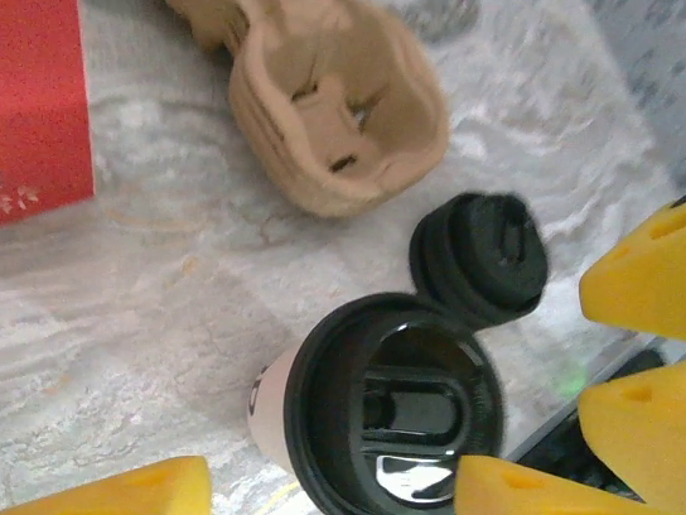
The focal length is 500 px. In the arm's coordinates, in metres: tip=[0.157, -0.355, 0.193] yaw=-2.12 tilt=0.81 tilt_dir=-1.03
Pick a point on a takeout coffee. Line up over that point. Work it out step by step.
Takeout coffee: pixel (396, 431)
Going straight down, the gripper lands at: (181, 446)
Offset right in the picture ≈ 0.049 m
Offset up in the picture ≈ 0.009 m
Picture right, in the arm's axes = (cos(yaw), sin(yaw)) = (cos(-2.12), sin(-2.12)) = (-0.522, -0.853)
Picture up, in the arm's axes = (-sin(yaw), cos(yaw)) = (0.853, -0.522)
Move = offset right × picture right + offset up × picture up = 0.049 × (-0.522, -0.853) + 0.009 × (0.853, -0.522) = (-0.018, -0.046) m
Target = tip + move = (0.157, -0.355) + (-0.018, -0.046) = (0.139, -0.401) m
Length of the move = √((-0.018)² + (-0.046)²) = 0.049 m
Lined up to begin with (within 0.02 m)? 0.049 ≥ 0.02, so no
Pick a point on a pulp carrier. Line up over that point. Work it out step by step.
Pulp carrier: pixel (341, 107)
Going straight down, the gripper lands at: (181, 446)
Offset right in the picture ≈ 0.073 m
Offset up in the picture ≈ 0.193 m
Picture right, in the arm's axes = (cos(yaw), sin(yaw)) = (cos(-2.12), sin(-2.12)) = (-0.522, -0.853)
Picture up, in the arm's axes = (-sin(yaw), cos(yaw)) = (0.853, -0.522)
Move = offset right × picture right + offset up × picture up = 0.073 × (-0.522, -0.853) + 0.193 × (0.853, -0.522) = (0.127, -0.163) m
Target = tip + move = (0.157, -0.355) + (0.127, -0.163) = (0.284, -0.518) m
Length of the move = √(0.127² + (-0.163)²) = 0.207 m
Lined up to begin with (within 0.02 m)? 0.207 ≥ 0.02, so no
